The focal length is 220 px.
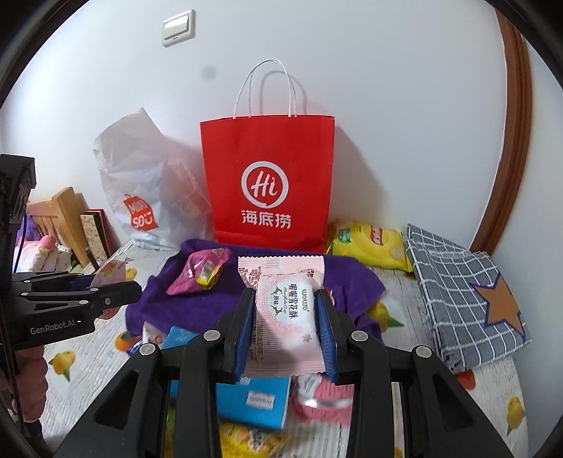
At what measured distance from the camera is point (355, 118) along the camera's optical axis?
359mm

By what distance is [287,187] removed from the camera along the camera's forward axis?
0.352 metres

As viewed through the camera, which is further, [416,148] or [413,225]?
[413,225]

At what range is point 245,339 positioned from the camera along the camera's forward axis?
80 mm

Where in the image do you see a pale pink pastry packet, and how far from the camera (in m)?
(285,317), 0.096 m

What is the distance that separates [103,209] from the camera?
2.003 ft

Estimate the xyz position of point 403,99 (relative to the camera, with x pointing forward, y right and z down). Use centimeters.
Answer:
(31.3, 23.0, -27.5)

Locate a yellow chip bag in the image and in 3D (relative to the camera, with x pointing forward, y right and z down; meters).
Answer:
(369, 243), at (0.414, 0.168, 0.007)

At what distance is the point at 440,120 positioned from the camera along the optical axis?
0.315 m

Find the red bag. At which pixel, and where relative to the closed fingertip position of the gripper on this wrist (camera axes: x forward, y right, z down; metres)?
(267,176), offset (0.220, -0.032, -0.141)

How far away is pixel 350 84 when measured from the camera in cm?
32.0

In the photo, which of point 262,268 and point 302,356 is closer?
point 302,356

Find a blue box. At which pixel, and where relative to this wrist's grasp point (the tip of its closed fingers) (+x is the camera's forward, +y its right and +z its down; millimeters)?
(253,402), offset (31, -31, 115)

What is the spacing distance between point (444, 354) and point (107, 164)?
0.636 m

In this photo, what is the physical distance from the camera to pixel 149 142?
12.60 inches

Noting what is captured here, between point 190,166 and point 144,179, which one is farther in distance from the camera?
point 190,166

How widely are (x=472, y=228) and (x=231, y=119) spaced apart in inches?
24.97

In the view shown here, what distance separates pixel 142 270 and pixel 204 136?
0.302 meters

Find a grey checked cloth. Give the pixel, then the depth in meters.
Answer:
(457, 292), 0.312 meters

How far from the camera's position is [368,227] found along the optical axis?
44.9 centimetres

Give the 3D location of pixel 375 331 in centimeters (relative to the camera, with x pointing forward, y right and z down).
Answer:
(25.7, 12.1, 12.4)

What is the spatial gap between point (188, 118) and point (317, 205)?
351 millimetres
